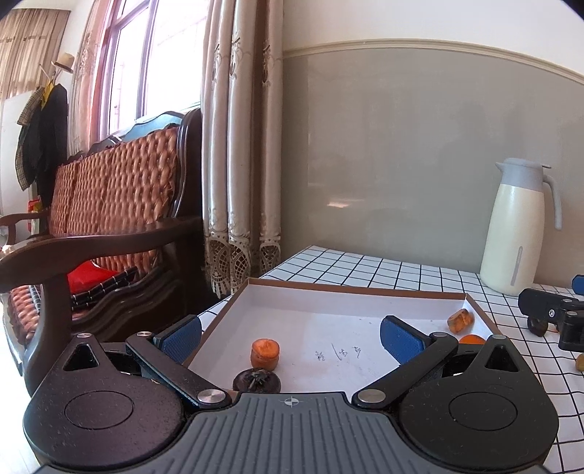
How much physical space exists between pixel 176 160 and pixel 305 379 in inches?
27.43

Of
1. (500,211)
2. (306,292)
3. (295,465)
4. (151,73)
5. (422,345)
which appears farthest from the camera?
(151,73)

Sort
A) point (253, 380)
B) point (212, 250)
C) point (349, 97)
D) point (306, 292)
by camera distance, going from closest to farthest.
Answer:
point (253, 380) → point (306, 292) → point (349, 97) → point (212, 250)

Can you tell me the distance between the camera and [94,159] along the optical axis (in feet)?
3.302

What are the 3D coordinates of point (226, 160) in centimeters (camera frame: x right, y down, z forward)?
(-15.8, -22.3, 62.5)

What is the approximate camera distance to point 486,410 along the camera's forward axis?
0.150ft

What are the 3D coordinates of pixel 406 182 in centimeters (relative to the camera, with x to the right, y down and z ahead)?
(27.2, -16.3, 59.1)

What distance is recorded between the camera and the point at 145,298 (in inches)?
25.36

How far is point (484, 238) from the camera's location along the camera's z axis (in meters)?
0.527

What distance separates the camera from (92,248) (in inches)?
17.38

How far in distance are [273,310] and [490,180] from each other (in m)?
0.553

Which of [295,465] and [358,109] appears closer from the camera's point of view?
[295,465]

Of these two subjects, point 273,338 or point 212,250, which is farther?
point 212,250

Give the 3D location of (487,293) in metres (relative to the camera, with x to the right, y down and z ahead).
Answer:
(0.387, 0.082, 0.435)

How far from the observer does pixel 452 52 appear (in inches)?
17.35

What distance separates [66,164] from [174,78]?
101.3 cm

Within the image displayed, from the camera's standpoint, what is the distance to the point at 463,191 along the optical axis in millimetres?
531

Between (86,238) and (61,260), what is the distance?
0.234 ft

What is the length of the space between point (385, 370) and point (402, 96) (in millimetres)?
594

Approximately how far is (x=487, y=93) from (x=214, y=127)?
26.60 inches

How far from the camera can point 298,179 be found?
0.715 m

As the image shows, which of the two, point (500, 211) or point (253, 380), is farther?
point (500, 211)

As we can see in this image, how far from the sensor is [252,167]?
2.130 ft
